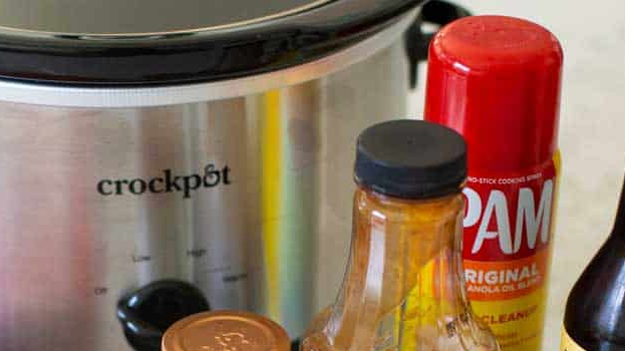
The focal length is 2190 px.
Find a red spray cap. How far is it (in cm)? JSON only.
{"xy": [497, 90], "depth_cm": 83.7}
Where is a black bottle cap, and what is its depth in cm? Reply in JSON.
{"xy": [411, 158], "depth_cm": 78.9}
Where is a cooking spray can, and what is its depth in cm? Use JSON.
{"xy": [504, 197], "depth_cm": 85.9}
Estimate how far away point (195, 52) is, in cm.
85.9
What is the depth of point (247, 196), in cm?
91.4
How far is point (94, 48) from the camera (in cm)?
85.7
